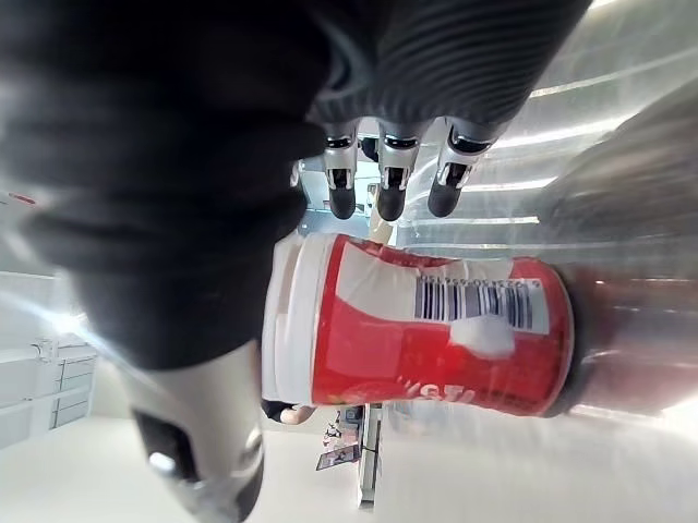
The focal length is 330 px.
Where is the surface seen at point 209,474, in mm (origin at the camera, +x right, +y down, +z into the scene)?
(-29, 46, 74)

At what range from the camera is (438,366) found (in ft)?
0.370

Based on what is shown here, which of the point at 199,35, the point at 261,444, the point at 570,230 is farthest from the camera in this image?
the point at 570,230

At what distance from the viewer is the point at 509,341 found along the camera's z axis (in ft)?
0.375

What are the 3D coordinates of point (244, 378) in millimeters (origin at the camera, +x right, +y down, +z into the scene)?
(-21, 23, 72)

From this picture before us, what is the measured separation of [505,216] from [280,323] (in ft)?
0.619

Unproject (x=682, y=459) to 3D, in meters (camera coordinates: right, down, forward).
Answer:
(0.113, 0.061, 0.105)

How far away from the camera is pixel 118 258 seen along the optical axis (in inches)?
2.01

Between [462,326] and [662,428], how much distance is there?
79 mm

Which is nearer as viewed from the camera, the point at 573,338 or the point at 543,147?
the point at 573,338

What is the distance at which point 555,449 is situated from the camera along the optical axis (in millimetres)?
156

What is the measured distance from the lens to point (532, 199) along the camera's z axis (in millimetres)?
207

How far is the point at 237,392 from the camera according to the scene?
0.236 feet

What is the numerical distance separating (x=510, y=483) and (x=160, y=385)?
0.628 ft

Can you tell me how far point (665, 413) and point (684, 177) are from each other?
3.34 inches

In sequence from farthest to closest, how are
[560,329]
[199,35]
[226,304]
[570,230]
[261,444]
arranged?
[570,230]
[560,329]
[261,444]
[226,304]
[199,35]

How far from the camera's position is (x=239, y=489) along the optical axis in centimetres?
8.0

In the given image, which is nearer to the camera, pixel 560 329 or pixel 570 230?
pixel 560 329

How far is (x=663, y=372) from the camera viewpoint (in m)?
0.107

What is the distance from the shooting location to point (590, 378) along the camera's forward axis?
126mm

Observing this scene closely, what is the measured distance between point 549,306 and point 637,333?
0.093 feet

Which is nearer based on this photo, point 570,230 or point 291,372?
point 291,372
